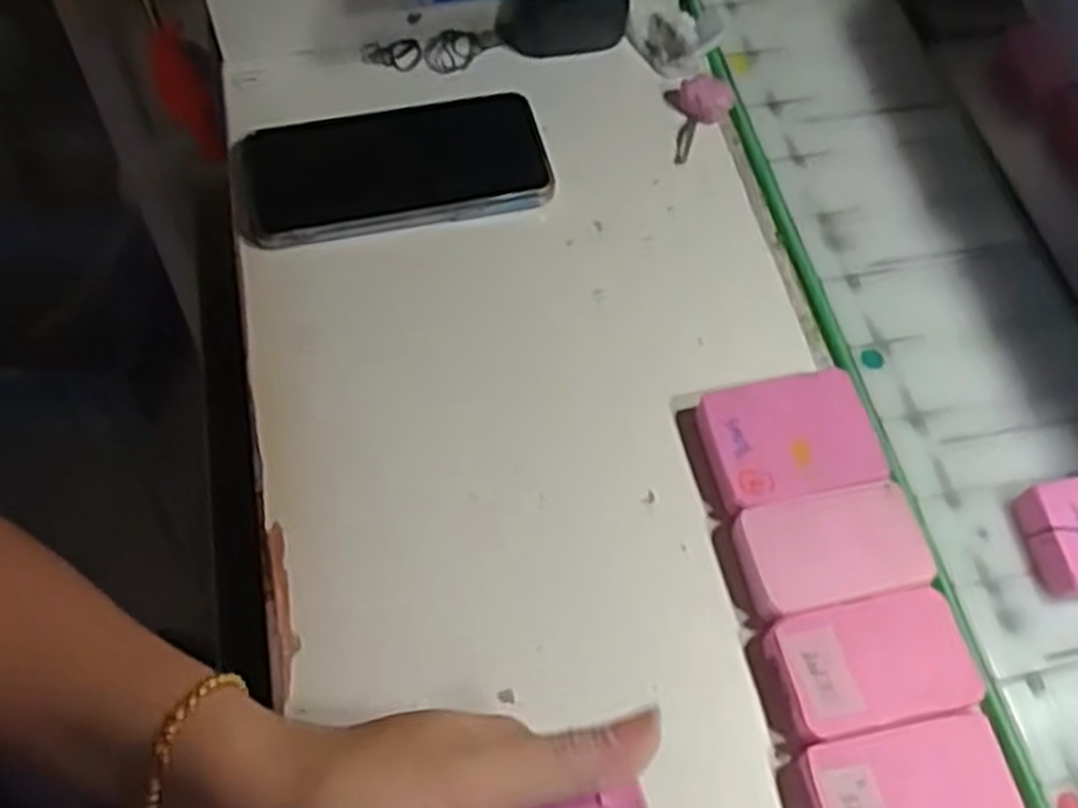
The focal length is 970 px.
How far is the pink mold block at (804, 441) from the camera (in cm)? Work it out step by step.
Edge pixels: (706, 457), (868, 419)
True size across the view ≈ 7.1 cm
Size in pixels = √((868 − 706)² + (457 − 419)²) = 166 px
Depth = focal length × true size ÷ size in pixels = 970 × 7.1 ÷ 166 = 41.5 cm
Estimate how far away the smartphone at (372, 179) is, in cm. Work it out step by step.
Edge pixels: (232, 197), (545, 147)
True size across the view ≈ 15.7 cm
Size in pixels = √((545 − 232)² + (197 − 147)²) = 317 px
Depth = focal length × true size ÷ size in pixels = 970 × 15.7 ÷ 317 = 48.0 cm
